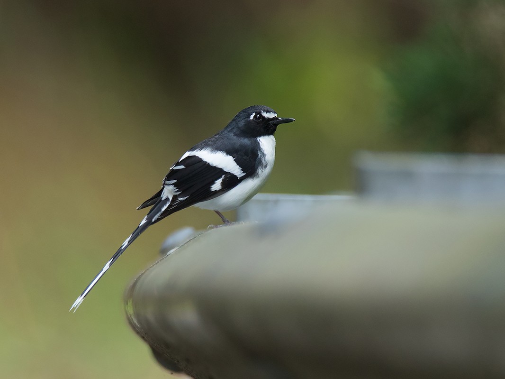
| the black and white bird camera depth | 85.6 centimetres |
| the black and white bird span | 23.0 centimetres |
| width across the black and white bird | 5.8 centimetres |
